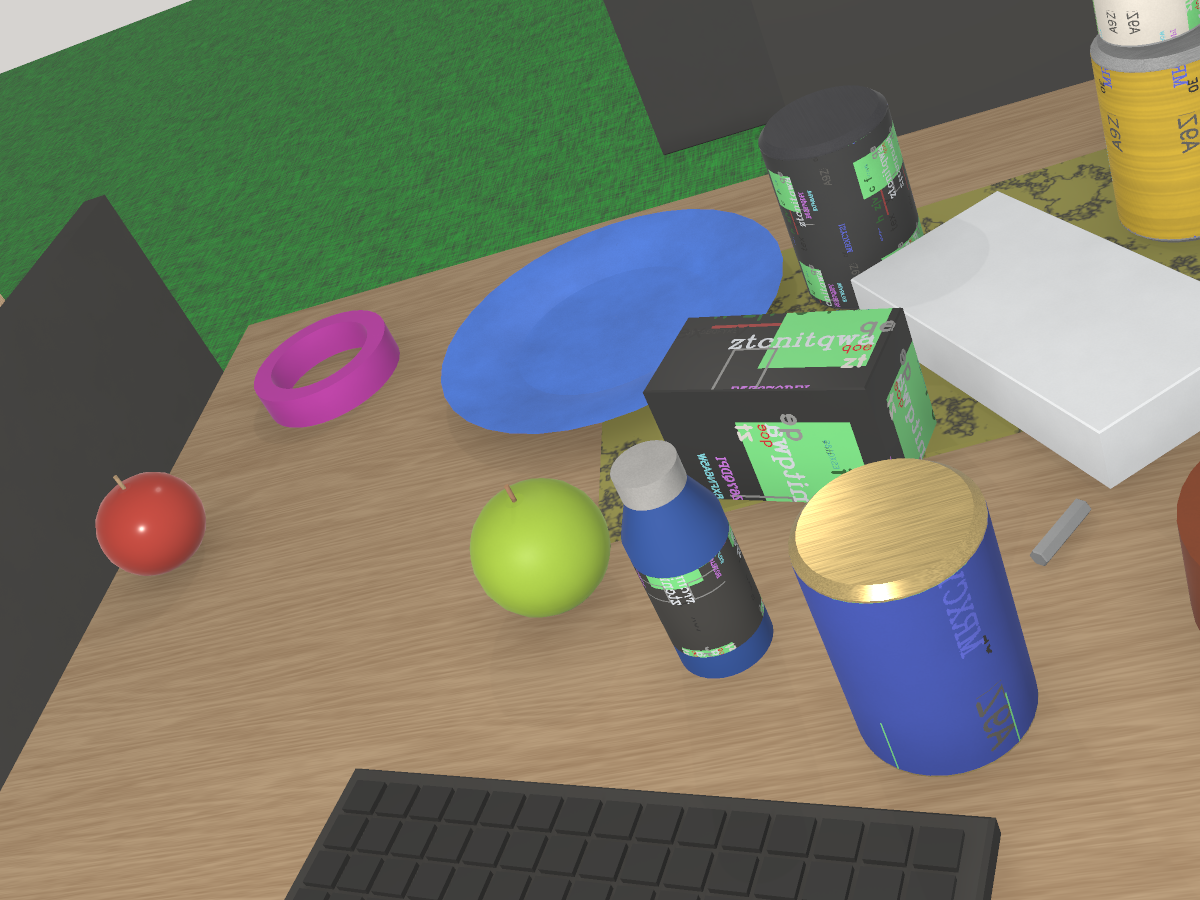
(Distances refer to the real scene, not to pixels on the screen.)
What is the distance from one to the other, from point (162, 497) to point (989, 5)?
5.260 ft

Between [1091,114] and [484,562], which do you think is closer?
[484,562]

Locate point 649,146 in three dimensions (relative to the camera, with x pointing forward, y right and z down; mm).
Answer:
(2786, 102, -624)

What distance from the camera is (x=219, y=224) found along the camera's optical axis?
132.86 inches

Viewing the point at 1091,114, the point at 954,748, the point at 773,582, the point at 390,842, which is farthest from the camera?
the point at 1091,114

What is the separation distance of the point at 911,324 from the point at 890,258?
0.197 ft

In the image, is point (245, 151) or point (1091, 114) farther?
point (245, 151)

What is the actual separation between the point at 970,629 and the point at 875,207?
0.333 meters

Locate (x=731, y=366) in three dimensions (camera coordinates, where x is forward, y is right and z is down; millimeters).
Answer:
(666, 65, -41)

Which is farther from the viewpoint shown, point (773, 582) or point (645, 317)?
point (645, 317)

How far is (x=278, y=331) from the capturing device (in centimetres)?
107.7

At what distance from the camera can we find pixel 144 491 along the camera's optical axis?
83.3 centimetres

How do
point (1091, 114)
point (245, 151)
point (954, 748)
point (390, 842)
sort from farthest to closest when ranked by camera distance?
point (245, 151), point (1091, 114), point (390, 842), point (954, 748)

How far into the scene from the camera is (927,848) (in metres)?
0.495

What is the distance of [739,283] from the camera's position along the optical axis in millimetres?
848

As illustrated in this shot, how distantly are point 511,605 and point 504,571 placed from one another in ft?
0.069

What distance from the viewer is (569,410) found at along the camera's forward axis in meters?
0.808

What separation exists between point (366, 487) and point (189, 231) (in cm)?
277.2

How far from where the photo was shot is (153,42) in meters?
5.125

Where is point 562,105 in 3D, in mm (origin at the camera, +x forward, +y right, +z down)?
(3131, -87, -795)

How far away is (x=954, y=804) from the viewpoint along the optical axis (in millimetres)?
525

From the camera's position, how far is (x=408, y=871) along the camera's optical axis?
0.579m

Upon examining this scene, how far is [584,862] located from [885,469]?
0.199m
